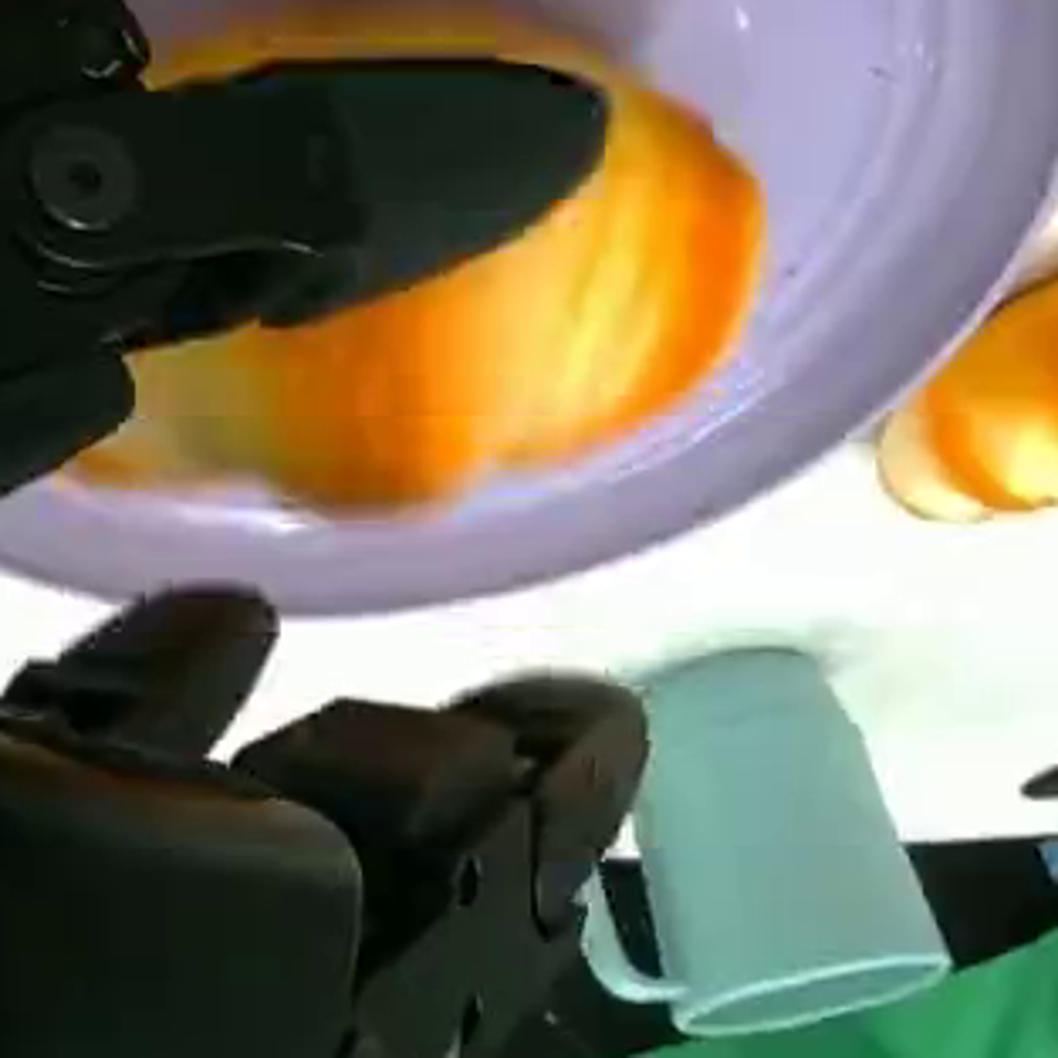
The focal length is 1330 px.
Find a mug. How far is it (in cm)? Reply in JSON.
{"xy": [789, 914], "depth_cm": 35.7}
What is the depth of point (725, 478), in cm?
26.4
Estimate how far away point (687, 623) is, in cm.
37.7
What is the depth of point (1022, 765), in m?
0.544
